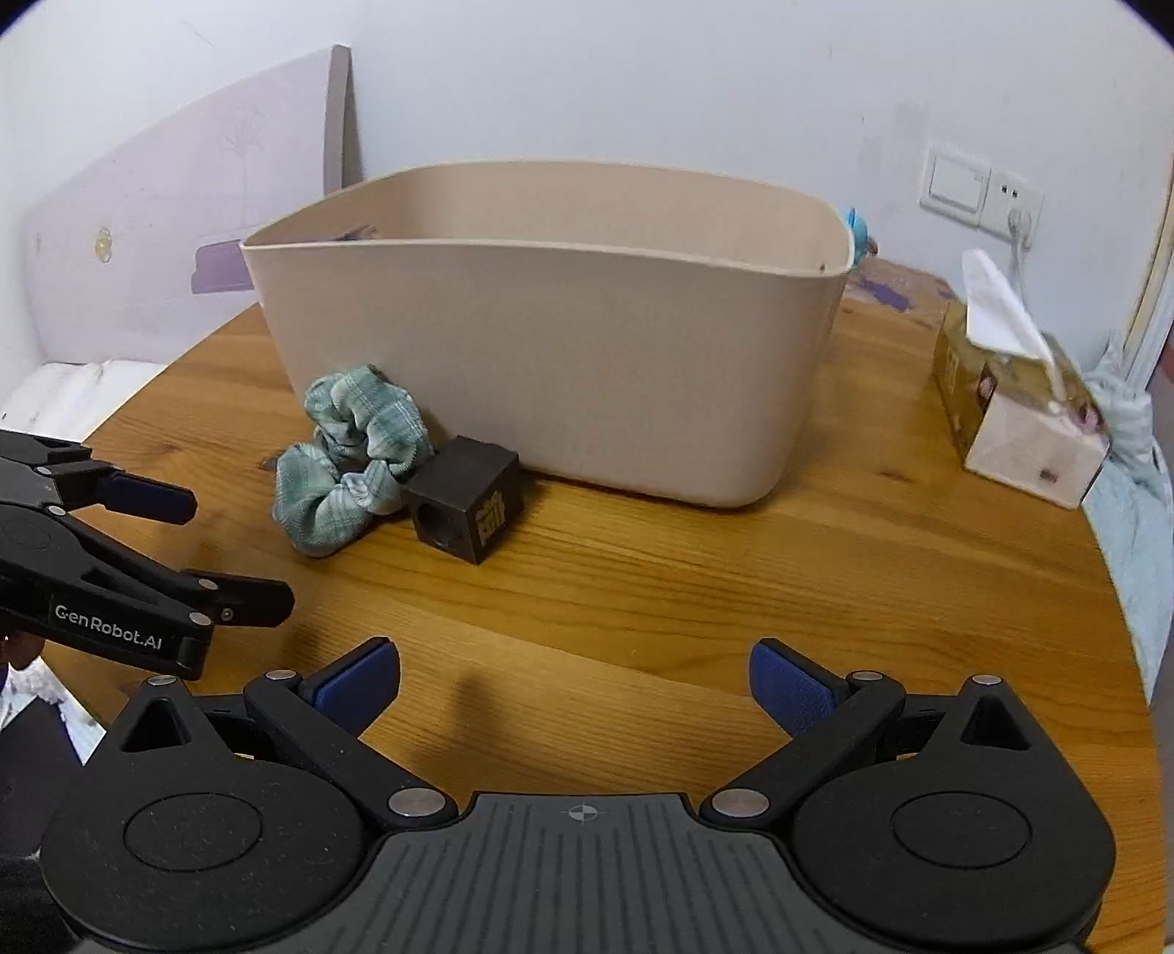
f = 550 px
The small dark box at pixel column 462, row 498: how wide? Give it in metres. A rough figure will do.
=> Approximately 0.04 m
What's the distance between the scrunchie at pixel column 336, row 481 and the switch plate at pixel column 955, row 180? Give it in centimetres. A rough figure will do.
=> Approximately 73 cm
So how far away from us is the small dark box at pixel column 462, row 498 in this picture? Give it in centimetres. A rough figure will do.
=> Approximately 21 cm
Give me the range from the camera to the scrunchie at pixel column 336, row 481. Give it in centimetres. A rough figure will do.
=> Approximately 24 cm
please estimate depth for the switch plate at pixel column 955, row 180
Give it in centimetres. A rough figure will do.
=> Approximately 46 cm
